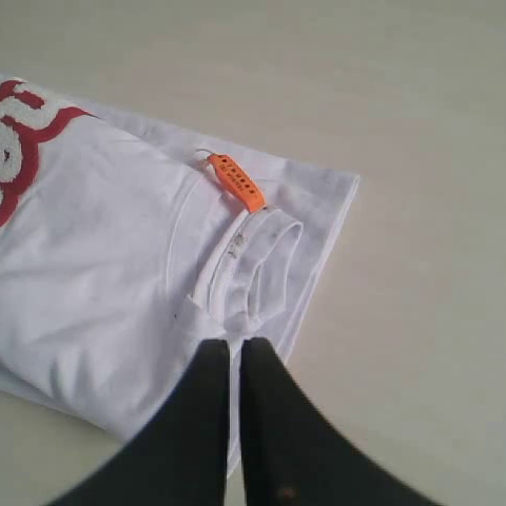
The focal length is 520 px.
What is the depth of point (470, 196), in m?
0.366
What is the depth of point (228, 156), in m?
0.367
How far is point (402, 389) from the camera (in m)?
0.303
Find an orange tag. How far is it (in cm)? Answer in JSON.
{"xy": [234, 178], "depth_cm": 35.8}
